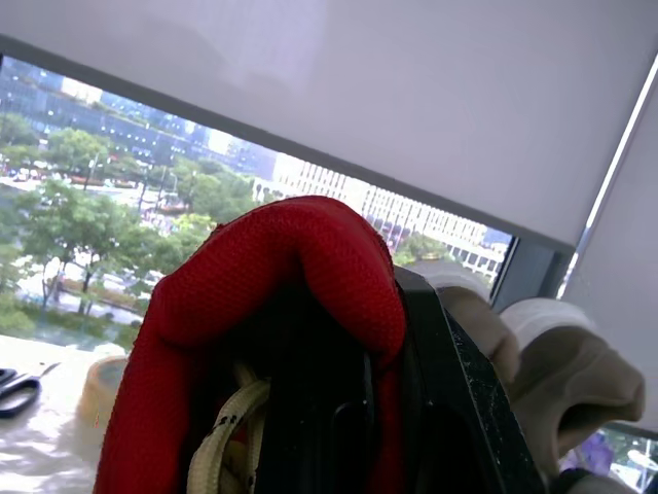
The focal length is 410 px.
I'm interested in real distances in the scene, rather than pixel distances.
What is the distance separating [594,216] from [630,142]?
0.195 m

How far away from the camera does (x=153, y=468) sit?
6.7cm

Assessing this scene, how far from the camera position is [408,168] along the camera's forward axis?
92.0 cm

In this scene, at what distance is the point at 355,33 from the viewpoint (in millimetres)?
805

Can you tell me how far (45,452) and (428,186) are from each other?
2.709 feet

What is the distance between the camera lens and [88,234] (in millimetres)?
812

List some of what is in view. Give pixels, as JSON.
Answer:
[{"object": "red shoe", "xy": [277, 298]}]

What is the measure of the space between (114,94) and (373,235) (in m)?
0.807

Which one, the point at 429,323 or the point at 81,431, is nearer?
the point at 429,323

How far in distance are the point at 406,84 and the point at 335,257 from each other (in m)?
0.888

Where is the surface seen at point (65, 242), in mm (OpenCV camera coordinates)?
(-537, -8, 805)

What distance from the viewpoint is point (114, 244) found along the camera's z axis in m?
0.826

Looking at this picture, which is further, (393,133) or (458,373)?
(393,133)

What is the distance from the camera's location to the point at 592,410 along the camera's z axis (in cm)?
25.2

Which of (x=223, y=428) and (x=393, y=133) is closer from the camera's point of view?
(x=223, y=428)

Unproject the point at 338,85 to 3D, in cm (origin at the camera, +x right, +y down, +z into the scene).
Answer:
(1.4, -32.5, 82.0)

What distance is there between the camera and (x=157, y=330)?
71mm

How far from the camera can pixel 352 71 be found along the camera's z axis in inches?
32.34
